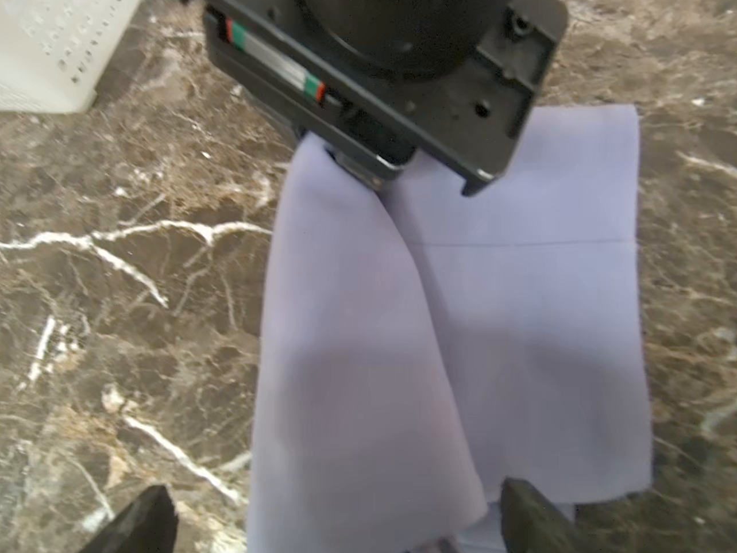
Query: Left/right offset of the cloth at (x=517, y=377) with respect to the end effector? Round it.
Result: 0.07 meters to the right
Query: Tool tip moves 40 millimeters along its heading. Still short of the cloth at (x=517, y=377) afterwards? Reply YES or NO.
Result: YES
